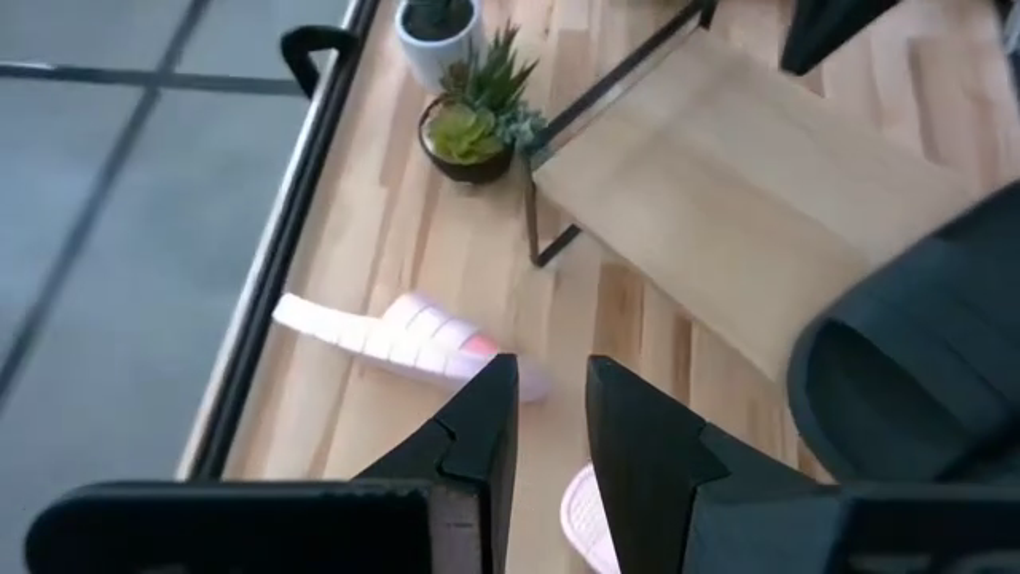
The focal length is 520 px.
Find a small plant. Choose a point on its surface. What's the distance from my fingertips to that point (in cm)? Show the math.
Where the fingertips would meet: at (561, 381), depth ≈ 11.0 cm
Small plant: at (462, 126), depth ≈ 49.4 cm
Forward = object depth - fingertip depth = 49.4 - 11.0 = 38.4 cm
Right of the fingertips ≈ -5.9 cm
Down from the fingertips ≈ -17.7 cm
Straight-line distance = √(forward² + right² + down²) = √(38.4² + (-5.9)² + (-17.7)²) = 42.7 cm
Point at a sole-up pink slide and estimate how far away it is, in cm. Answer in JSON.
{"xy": [426, 345], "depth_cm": 39.2}
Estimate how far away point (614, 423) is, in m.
0.083
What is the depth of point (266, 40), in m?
1.964
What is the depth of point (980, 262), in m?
0.259
